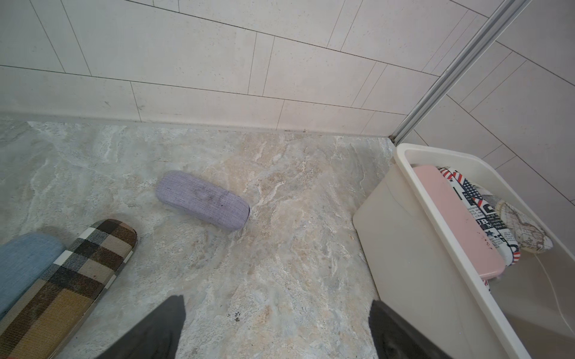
<question>how far left-right is the plaid case @ [46, 316] relative to the hand
A: right 24.3 centimeters
B: left 24.3 centimeters</question>
<answer>B</answer>
<question>Forward gap along the approach axis between gripper tips and the plaid case @ [46, 316]?
A: 3.4 centimeters
B: 1.7 centimeters
C: 6.7 centimeters
D: 13.4 centimeters</question>
<answer>C</answer>
<question>Please report the up or down distance, in the wrist camera image, between the gripper's pointing line and the plaid case @ [46, 316].
A: down 11.7 centimeters
B: up 11.7 centimeters</question>
<answer>A</answer>
